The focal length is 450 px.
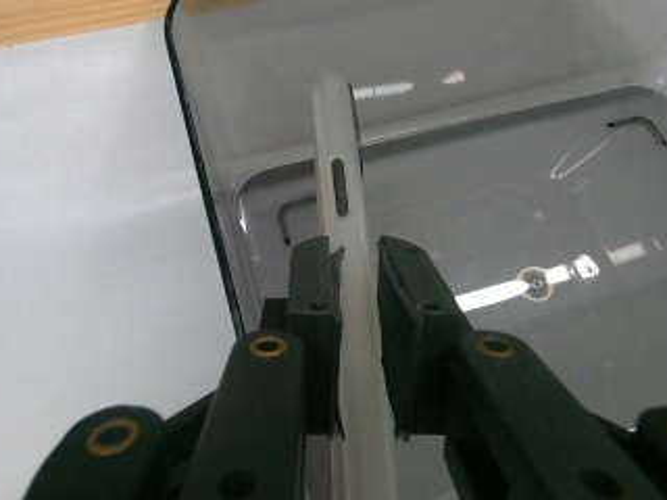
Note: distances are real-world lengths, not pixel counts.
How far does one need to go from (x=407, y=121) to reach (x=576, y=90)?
9.0 cm

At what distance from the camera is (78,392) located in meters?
0.16

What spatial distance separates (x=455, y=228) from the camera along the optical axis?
0.652ft

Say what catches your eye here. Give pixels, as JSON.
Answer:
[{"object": "thin white phone-like slab", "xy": [338, 165]}]

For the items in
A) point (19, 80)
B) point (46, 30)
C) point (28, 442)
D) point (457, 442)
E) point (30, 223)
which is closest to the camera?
point (457, 442)

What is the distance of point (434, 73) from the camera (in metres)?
0.23

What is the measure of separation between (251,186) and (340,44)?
0.302ft

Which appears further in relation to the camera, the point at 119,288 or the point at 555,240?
the point at 555,240

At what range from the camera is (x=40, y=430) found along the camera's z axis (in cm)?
15.7

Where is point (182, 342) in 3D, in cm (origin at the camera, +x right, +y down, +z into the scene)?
(-5.9, 3.6, 17.2)

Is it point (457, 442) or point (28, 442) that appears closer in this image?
point (457, 442)

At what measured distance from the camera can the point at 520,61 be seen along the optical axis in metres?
0.23

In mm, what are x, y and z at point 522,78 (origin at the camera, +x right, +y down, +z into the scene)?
(94, -86, 231)

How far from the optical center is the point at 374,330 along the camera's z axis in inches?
3.61

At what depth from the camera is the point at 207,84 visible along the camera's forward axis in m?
0.21

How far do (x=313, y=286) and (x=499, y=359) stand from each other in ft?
0.11

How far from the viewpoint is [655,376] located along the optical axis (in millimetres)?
183

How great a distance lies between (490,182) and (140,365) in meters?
0.17
